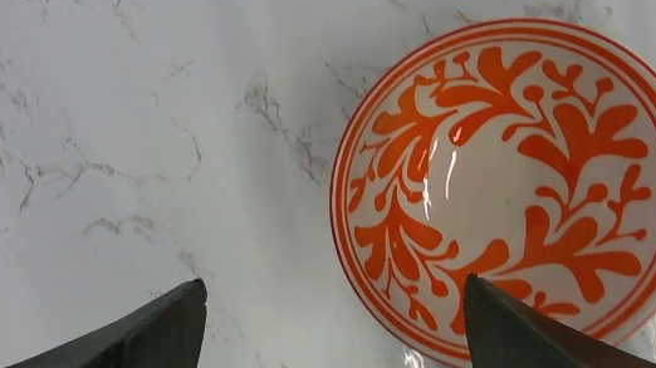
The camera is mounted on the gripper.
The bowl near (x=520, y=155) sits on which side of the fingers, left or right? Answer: Right.
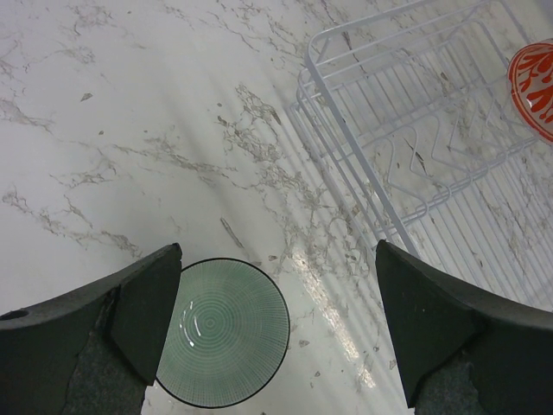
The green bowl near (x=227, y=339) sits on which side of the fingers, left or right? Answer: Left.
